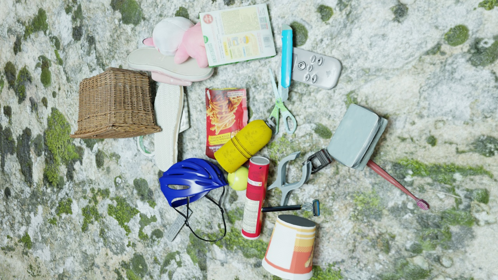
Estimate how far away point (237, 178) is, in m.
0.910
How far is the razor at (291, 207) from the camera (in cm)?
89.1
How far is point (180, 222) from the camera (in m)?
1.087
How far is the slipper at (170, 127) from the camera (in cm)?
104.4
